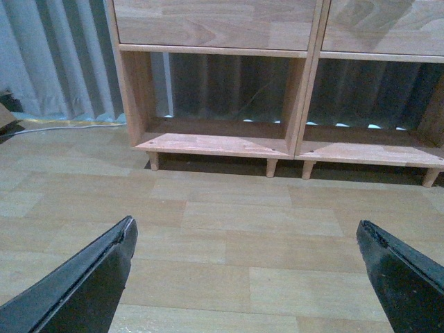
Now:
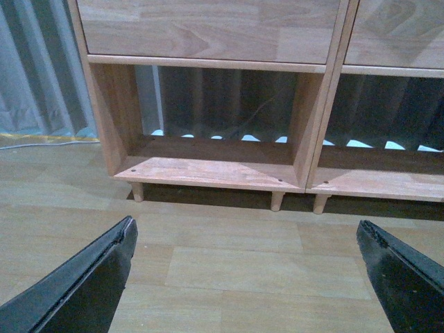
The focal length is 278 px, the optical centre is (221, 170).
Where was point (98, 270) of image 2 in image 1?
on the gripper
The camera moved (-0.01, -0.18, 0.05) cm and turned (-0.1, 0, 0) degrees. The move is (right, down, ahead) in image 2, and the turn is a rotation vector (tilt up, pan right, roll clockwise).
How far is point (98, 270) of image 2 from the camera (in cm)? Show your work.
In image 1: it moves with the camera, so can't triangulate
Depth ≈ 7.5 cm
